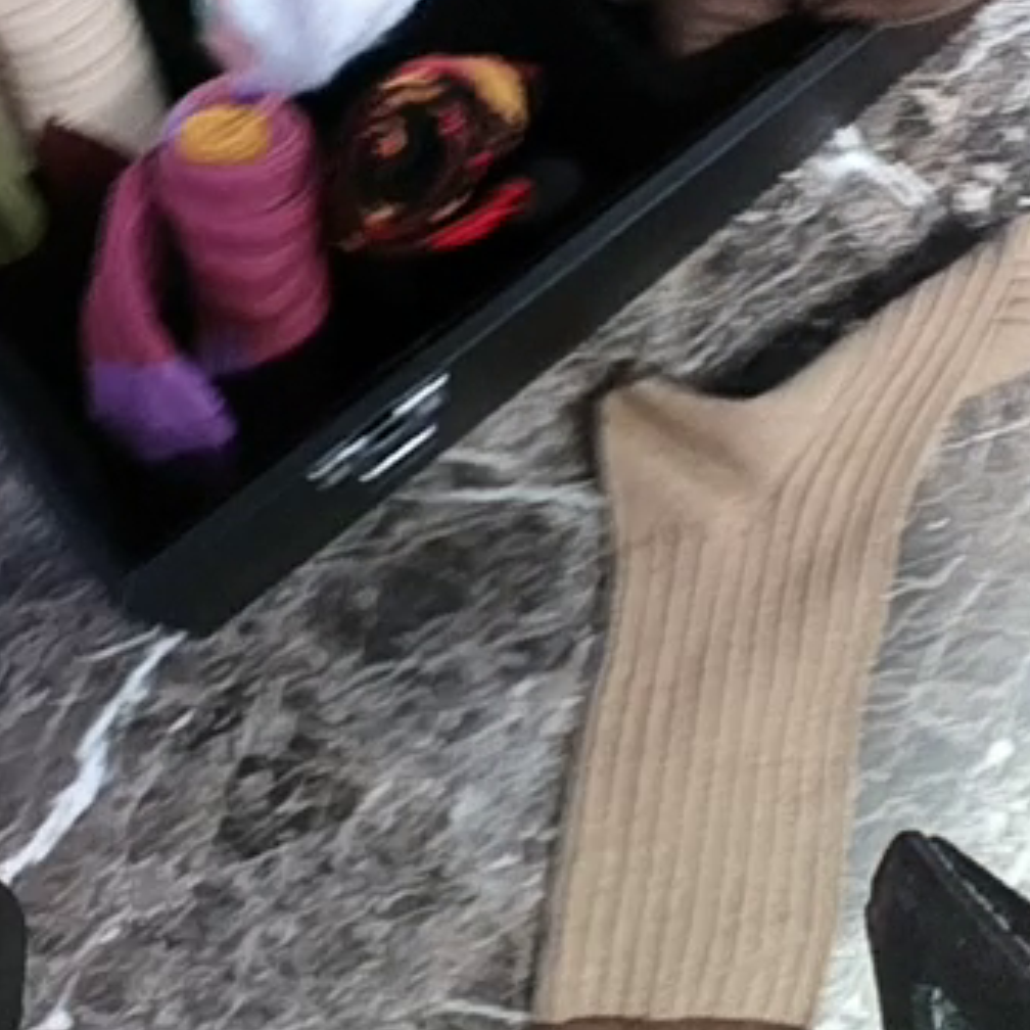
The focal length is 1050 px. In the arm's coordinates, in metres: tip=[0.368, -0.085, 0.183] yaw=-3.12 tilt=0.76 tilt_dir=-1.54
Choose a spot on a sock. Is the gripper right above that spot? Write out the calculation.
Sock: at (761, 507)
Where the gripper would land: (449, 802)
Error right in the picture: about 0.083 m
Error up in the picture: about 0.072 m
Picture right, in the arm's axes = (cos(yaw), sin(yaw)) = (cos(-3.12), sin(-3.12)) = (-1.000, -0.022)
Picture up, in the arm's axes = (-sin(yaw), cos(yaw)) = (0.022, -1.000)
Move = error right * picture right + error up * picture up = 0.083 * (-1.000, -0.022) + 0.072 * (0.022, -1.000) = (-0.081, -0.074) m
New position = tip + move = (0.368, -0.085) + (-0.081, -0.074) = (0.287, -0.159) m
Length of the move = sqrt((-0.081)^2 + (-0.074)^2) = 0.110 m
Lined up (within 0.02 m)? 0.110 >= 0.02, so no
